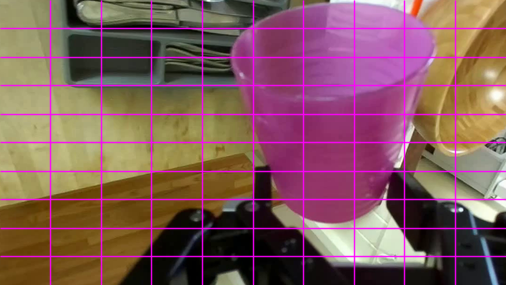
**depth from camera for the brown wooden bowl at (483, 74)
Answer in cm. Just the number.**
53.0

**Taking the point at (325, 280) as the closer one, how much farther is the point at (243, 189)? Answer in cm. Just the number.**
202.2

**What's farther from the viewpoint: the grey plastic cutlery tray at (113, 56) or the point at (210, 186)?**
point at (210, 186)

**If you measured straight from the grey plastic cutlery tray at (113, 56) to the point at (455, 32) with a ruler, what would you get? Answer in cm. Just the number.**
44.4

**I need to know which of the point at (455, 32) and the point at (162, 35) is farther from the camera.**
point at (162, 35)

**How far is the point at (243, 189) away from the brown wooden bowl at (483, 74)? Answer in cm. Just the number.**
167.3

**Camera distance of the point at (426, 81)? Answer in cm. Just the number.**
44.3

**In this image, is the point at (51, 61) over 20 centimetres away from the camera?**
yes

